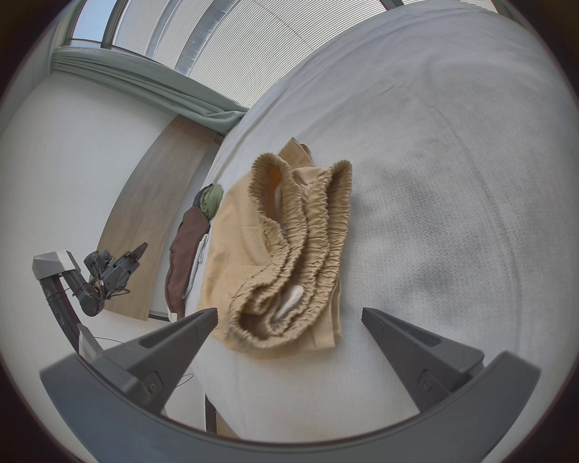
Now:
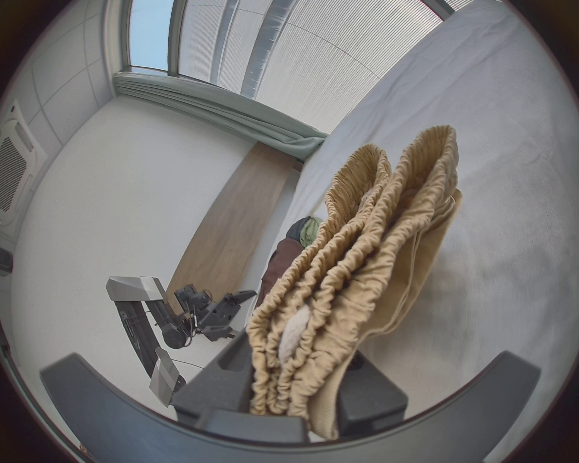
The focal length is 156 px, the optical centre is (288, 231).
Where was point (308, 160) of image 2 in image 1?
[227, 135]
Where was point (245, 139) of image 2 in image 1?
[166, 112]
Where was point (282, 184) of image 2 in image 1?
[200, 158]
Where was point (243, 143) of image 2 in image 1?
[163, 116]
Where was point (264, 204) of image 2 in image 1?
[180, 179]
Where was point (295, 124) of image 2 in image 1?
[217, 97]
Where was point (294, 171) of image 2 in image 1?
[214, 145]
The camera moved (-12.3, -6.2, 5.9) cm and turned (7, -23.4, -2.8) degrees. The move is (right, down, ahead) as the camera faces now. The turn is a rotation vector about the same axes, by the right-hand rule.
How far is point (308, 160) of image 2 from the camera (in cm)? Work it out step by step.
Match in image 1: (227, 135)
Lens distortion: too large to triangulate
Depth by eye ≈ 121.4 cm
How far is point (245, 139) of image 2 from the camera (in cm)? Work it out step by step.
Match in image 1: (166, 112)
Lens distortion: too large to triangulate
Depth by eye ≈ 125.0 cm
